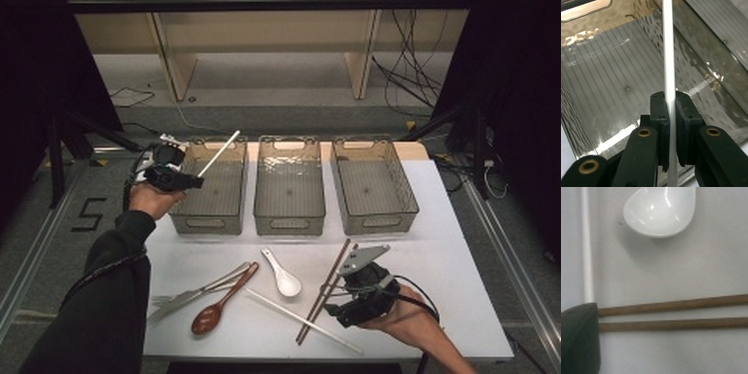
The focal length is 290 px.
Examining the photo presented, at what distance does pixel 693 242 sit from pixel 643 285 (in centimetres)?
4.4

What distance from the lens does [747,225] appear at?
199 mm

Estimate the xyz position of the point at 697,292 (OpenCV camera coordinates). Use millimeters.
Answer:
(27, 8, 183)

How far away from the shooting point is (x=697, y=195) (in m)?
0.210

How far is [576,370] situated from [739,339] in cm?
11.9

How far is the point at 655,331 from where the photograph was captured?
0.175 m

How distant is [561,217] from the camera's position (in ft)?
0.681

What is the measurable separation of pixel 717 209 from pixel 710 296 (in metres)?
0.064

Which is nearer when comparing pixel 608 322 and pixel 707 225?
pixel 608 322

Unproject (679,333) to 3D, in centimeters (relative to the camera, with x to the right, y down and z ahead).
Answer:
(1.5, 3.2, 17.4)

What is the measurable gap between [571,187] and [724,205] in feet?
0.360

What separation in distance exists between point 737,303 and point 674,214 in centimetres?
6.8

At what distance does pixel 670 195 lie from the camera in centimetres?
19.6

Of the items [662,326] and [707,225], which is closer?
[662,326]

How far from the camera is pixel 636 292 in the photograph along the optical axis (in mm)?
184

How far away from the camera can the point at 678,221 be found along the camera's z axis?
184 mm

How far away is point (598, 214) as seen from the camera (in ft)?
0.680

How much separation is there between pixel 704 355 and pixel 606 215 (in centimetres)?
11.5

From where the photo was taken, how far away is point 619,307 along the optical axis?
18.0cm

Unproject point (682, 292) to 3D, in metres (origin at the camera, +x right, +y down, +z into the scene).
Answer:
(0.018, 0.008, 0.183)

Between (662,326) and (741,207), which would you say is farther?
(741,207)
